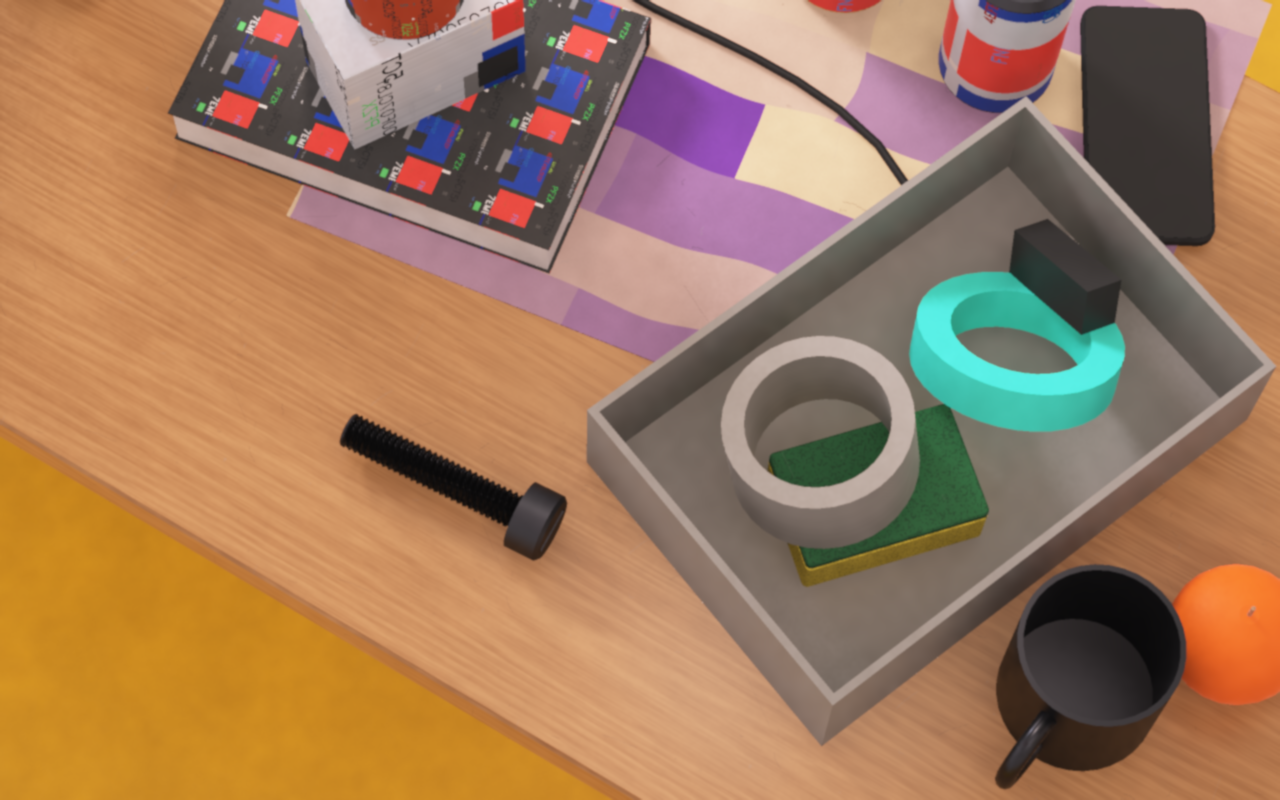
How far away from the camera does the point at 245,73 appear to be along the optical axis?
5.490 ft

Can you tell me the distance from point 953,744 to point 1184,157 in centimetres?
36.7

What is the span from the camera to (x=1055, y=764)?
1.560 meters

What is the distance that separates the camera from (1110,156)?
1689 mm

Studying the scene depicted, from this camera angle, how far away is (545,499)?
5.174 feet

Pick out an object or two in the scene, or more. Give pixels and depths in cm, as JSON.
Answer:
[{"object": "phone", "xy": [1150, 115], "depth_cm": 170.0}]

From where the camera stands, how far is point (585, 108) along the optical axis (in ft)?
5.475

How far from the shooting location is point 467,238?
5.470 ft

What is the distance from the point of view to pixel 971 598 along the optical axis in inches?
59.79

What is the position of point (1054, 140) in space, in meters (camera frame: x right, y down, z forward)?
(0.223, -0.140, 1.620)

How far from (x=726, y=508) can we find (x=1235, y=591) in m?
0.271

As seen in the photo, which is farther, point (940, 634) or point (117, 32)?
point (117, 32)

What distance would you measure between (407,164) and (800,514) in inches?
12.13

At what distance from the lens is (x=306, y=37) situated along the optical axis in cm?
163.5

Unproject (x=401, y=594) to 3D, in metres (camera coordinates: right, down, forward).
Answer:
(-0.126, 0.103, 1.594)

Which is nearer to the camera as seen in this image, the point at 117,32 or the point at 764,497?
the point at 764,497

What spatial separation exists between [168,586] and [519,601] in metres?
0.759
